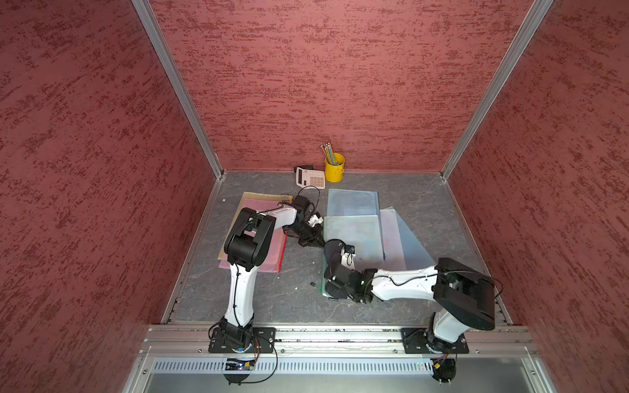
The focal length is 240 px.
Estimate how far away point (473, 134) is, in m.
1.053
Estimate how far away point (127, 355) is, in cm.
68.9
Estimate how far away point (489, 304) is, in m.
0.455
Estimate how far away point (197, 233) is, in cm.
105.8
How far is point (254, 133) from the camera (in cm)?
107.7
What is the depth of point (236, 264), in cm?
58.8
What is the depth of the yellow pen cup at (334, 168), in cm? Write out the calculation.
True span: about 14.8 cm
Opposite edges: (334, 153), (334, 182)
Apparent span = 182 - 153 = 29 px
Depth = focal length * true span / apparent span = 240 * 14.8 / 29 = 122.5 cm
